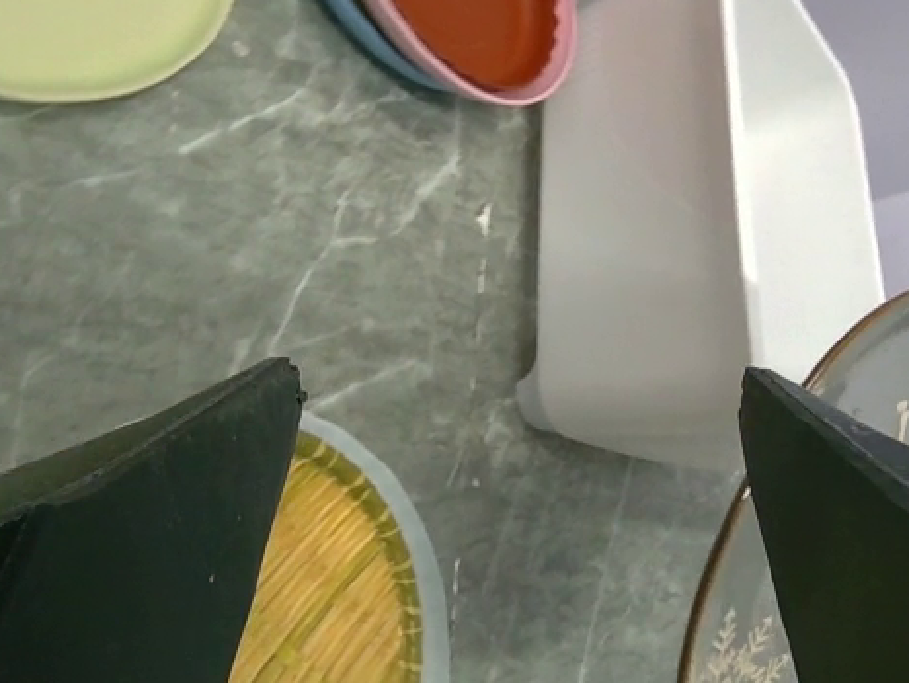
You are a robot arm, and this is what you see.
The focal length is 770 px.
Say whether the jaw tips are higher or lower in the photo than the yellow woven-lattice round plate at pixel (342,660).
higher
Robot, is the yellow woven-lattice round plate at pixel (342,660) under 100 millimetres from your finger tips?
no
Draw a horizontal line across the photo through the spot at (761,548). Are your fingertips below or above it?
above
